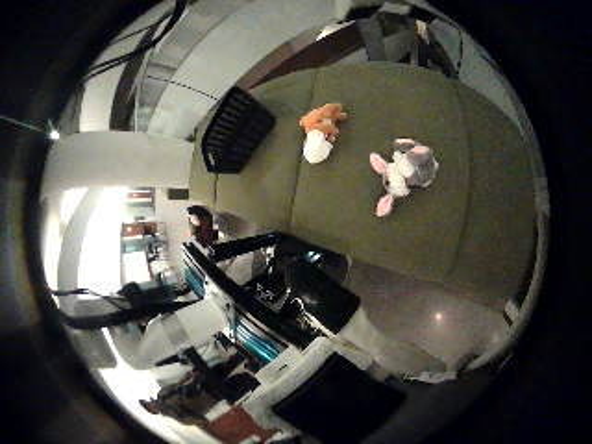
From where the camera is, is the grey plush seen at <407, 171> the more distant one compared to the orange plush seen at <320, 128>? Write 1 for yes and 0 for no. 0
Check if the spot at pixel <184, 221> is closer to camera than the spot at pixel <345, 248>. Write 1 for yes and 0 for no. 0
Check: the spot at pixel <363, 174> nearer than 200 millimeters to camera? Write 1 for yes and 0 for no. 0
